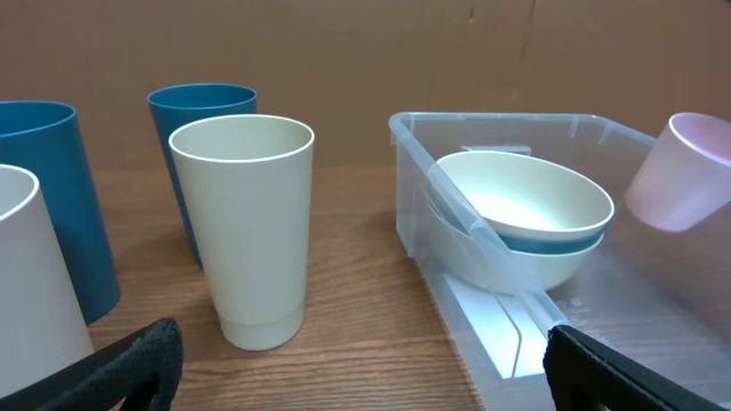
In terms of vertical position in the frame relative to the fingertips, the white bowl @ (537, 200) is further up.
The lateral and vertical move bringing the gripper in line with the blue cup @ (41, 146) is 0.205 m to the left and 0.004 m up.
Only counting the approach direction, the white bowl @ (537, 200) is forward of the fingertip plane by 0.306 m.
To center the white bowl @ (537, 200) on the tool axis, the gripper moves 0.191 m to the right and 0.104 m down.
